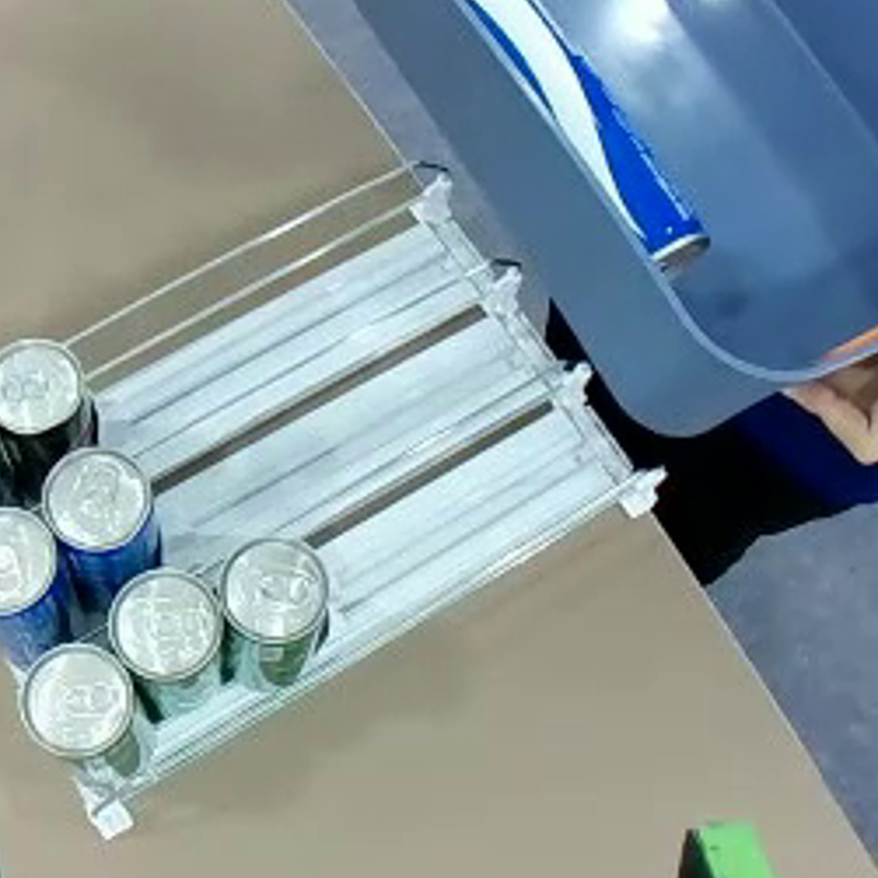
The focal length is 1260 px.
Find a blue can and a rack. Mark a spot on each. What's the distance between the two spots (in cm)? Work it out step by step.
Blue can: at (5, 561), depth ≈ 57.2 cm
Rack: at (344, 386), depth ≈ 76.2 cm
Difference across the image ≈ 18.8 cm
Depth difference = 76.2 − 57.2 = 19.0 cm
Distance = √(difference across the image² + depth difference²) = √(18.8² + 19.0²) = 26.7 cm
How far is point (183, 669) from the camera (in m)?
0.56
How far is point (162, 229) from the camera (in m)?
0.79
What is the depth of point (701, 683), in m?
0.72
